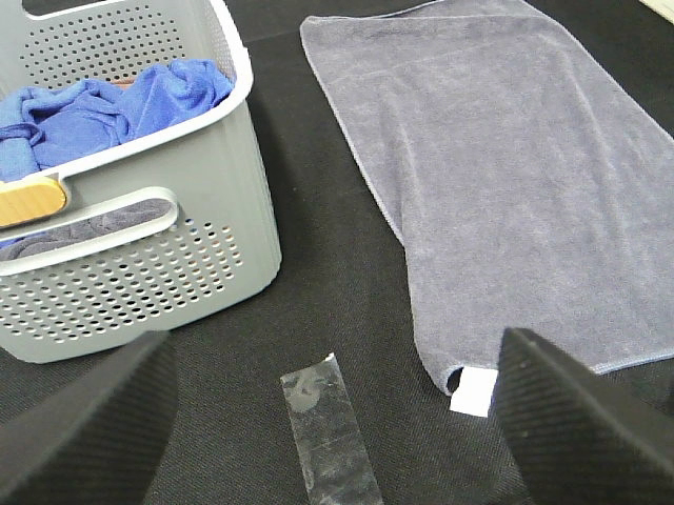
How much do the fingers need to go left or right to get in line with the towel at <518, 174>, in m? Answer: I'd say 0.186m to the right.
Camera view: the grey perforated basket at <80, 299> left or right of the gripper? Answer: left
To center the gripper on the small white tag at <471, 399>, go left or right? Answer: That's right.
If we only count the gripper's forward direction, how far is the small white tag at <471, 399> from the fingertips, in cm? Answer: I'd say 20.1cm.
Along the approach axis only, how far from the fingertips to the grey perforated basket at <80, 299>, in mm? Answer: 221mm more.
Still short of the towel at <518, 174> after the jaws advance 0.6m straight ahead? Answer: no
